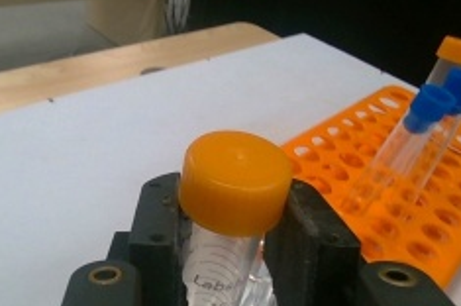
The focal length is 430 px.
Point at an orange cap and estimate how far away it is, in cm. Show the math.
Pixel: (236, 175)
Edges: (184, 171), (284, 196)
Apparent size = √((284 − 184)² + (196 − 171)²) = 103 px
Physical size ≈ 2.1 cm
Depth = focal length × physical size / apparent size = 430 × 2.1 / 103 = 8.8 cm
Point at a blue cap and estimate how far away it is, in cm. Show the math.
Pixel: (432, 102)
Edges: (416, 98), (438, 121)
Apparent size = √((438 − 416)² + (121 − 98)²) = 32 px
Physical size ≈ 1.5 cm
Depth = focal length × physical size / apparent size = 430 × 1.5 / 32 = 20.2 cm
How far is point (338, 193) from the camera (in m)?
0.26
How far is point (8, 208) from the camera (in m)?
0.27
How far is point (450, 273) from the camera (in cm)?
22.4
